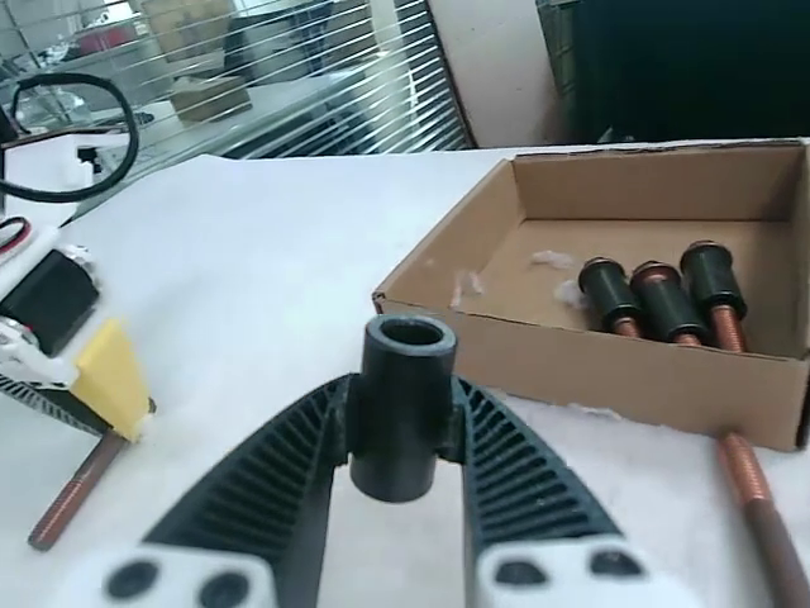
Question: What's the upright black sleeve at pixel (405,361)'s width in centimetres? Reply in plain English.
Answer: Just about 2.2 cm.

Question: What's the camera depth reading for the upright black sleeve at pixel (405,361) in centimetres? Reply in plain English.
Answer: Somewhere near 11.3 cm.

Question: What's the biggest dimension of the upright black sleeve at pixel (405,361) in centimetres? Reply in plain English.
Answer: I'd put the upright black sleeve at pixel (405,361) at 4.2 cm.

